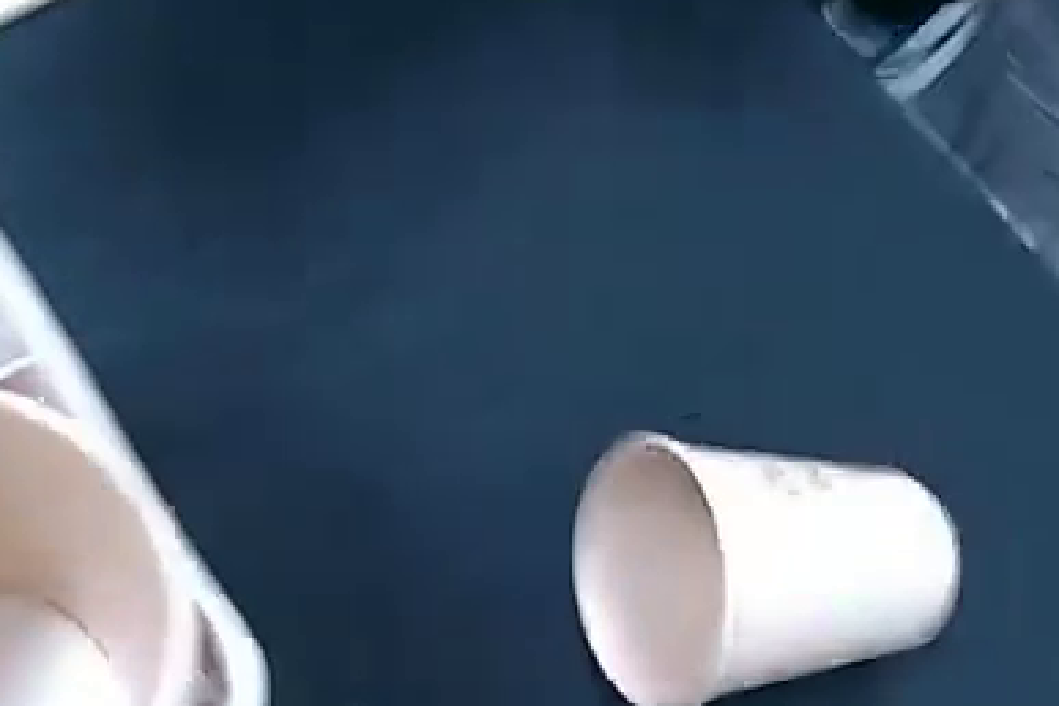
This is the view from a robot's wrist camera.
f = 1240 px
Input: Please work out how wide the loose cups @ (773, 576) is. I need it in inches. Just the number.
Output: 2.5
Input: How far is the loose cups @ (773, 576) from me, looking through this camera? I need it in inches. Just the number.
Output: 12.7
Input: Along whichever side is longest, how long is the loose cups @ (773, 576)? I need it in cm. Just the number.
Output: 11.1
